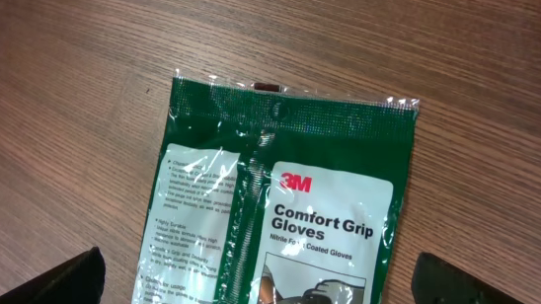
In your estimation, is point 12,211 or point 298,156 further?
point 12,211

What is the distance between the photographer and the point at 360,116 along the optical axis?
0.561ft

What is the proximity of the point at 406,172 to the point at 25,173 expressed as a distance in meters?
0.262

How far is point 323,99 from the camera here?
18.0 cm

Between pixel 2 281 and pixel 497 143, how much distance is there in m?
0.329

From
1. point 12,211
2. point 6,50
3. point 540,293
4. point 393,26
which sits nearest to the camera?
point 540,293

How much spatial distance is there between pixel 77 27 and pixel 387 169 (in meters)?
0.242

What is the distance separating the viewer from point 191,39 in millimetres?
209

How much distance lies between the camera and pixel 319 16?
18.8cm

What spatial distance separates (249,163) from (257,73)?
2.24 inches

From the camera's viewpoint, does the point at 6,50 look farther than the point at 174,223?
Yes

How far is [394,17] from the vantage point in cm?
17.7

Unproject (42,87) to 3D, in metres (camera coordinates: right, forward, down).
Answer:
(-0.175, 0.238, -0.050)

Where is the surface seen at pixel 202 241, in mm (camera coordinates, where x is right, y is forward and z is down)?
(-37, 175, 49)

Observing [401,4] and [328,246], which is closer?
[328,246]

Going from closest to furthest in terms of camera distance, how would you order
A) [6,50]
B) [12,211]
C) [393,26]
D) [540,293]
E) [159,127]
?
[540,293], [393,26], [159,127], [12,211], [6,50]

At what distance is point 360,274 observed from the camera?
152mm

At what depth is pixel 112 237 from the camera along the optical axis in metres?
0.206

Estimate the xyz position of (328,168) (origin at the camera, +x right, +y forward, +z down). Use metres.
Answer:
(0.029, 0.164, 0.008)

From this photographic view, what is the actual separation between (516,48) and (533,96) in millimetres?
25

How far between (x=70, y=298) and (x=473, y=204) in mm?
168

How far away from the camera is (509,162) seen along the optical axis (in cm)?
15.5

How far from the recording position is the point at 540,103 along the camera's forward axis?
0.508 feet
